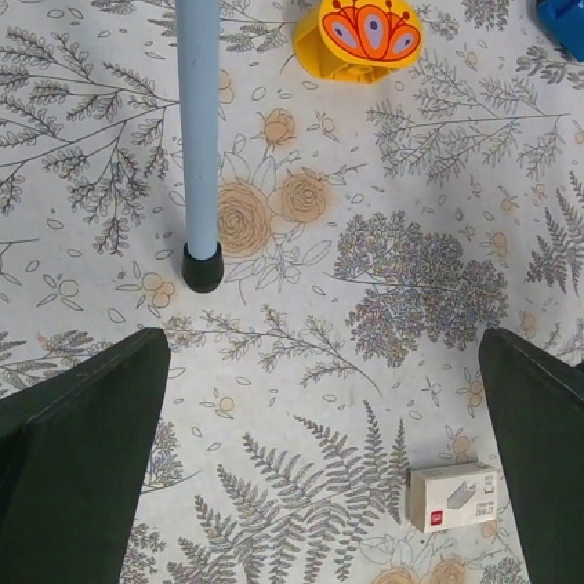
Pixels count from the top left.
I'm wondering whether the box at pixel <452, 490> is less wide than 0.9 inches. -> No.
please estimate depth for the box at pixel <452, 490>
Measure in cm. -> 34.6 centimeters.
